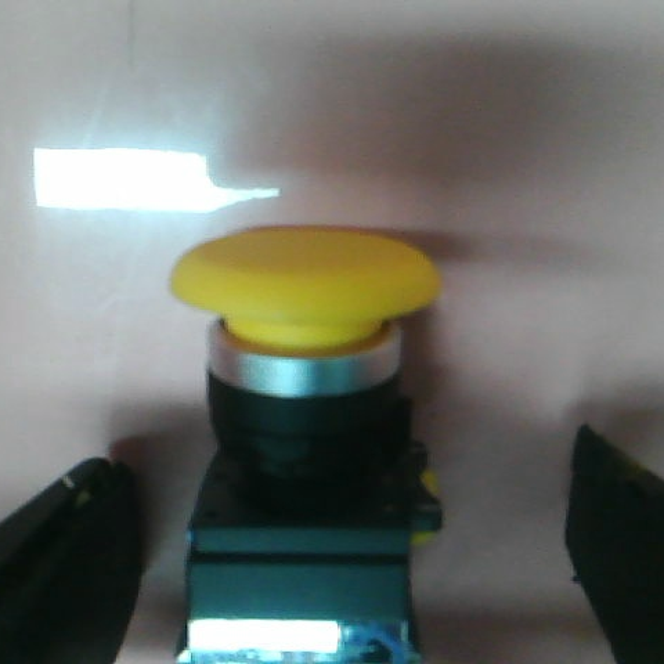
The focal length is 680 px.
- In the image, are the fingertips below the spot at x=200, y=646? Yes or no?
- No
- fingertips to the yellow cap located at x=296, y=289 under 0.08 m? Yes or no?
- Yes
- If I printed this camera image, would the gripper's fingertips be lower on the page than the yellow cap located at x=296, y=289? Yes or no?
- Yes
